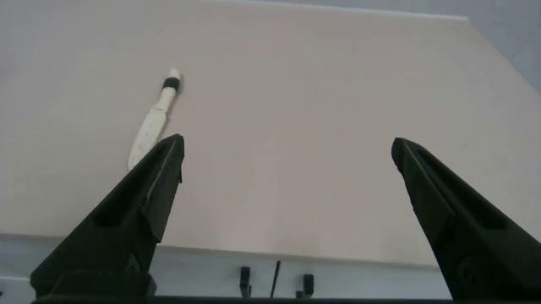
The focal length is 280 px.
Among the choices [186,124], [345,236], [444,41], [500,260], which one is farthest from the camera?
[444,41]

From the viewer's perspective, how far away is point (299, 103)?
44.8 centimetres

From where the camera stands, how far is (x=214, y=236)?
0.956 ft

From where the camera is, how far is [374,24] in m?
0.634

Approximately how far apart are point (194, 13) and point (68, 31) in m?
0.263

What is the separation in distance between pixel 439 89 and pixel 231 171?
38.0 centimetres

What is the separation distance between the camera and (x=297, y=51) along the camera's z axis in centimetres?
55.2

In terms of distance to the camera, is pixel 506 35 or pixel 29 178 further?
pixel 506 35

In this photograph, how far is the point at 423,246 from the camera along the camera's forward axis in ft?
0.952

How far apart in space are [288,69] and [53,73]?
1.301ft

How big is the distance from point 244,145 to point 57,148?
0.793 feet

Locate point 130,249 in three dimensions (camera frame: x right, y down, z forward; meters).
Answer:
(-0.038, 0.027, 0.076)

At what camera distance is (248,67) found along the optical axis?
1.689ft

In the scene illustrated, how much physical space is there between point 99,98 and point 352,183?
0.392 meters

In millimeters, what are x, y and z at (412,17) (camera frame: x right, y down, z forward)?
(340, -320, 656)

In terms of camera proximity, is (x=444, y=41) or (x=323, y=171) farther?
(x=444, y=41)

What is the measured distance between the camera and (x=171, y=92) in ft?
1.389

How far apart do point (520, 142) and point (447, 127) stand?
103 mm

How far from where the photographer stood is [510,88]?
48.3cm

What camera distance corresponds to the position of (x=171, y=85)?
1.412 feet

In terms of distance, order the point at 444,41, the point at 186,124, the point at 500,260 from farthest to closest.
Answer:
the point at 444,41
the point at 186,124
the point at 500,260

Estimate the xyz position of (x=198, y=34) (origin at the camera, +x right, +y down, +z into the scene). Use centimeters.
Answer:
(-15.3, -25.1, 59.0)
